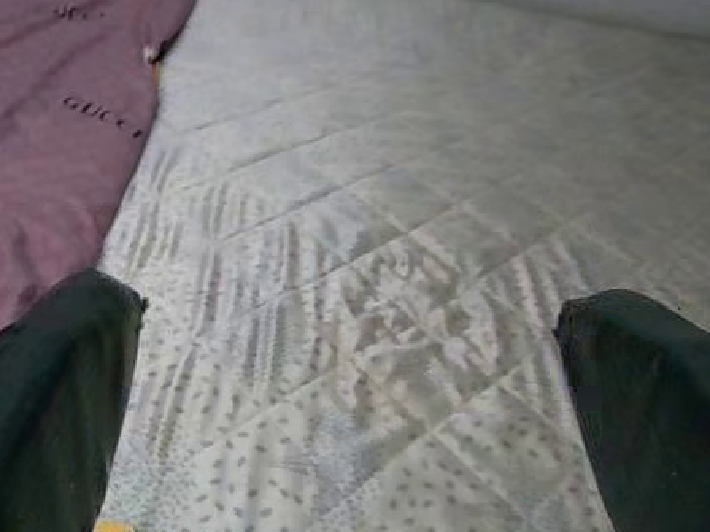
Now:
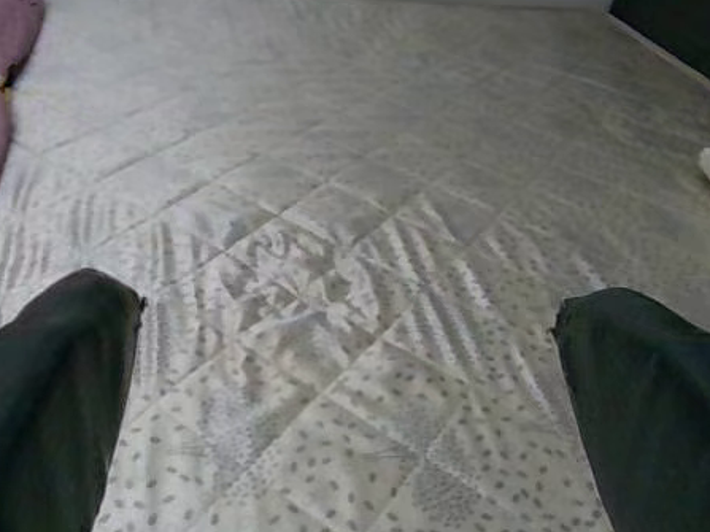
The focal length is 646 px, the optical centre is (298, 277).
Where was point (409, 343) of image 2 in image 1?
[525, 394]
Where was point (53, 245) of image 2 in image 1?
[184, 230]
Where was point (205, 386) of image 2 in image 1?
[315, 402]
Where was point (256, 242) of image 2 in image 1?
[381, 258]
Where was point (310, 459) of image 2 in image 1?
[411, 499]
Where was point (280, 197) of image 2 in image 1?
[410, 214]
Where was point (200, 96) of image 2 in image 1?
[341, 94]
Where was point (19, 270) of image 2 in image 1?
[150, 251]
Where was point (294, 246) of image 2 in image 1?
[418, 269]
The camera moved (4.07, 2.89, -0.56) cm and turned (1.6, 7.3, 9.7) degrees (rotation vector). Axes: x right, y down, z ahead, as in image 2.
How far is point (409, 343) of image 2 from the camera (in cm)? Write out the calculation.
In image 1: (525, 394)
Lens distortion: small
Without the rotation = (525, 394) rotated by (-1.6, -7.3, -9.7) degrees = (454, 376)
Shift in x = 454 - 409 = 45 px
Pixels from centre = 454 - 298 = 156 px
Depth = (focal length × move right - pixels from centre × move ahead) / shift = (646 × 4.07 - 156 × (-0.56)) / 45 = (2629.22 - (-87.36)) / 45 = 2716.58 / 45 = 60.4 cm
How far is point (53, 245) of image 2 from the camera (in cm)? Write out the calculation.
In image 1: (184, 230)
Lens distortion: small
Without the rotation = (184, 230) rotated by (-1.6, -7.3, -9.7) degrees = (92, 274)
Shift in x = 92 - 53 = 39 px
Pixels from centre = 92 - 298 = -206 px
Depth = (focal length × move right - pixels from centre × move ahead) / shift = (646 × 4.07 - (-206) × (-0.56)) / 39 = (2629.22 - 115.36) / 39 = 2513.86 / 39 = 64.5 cm
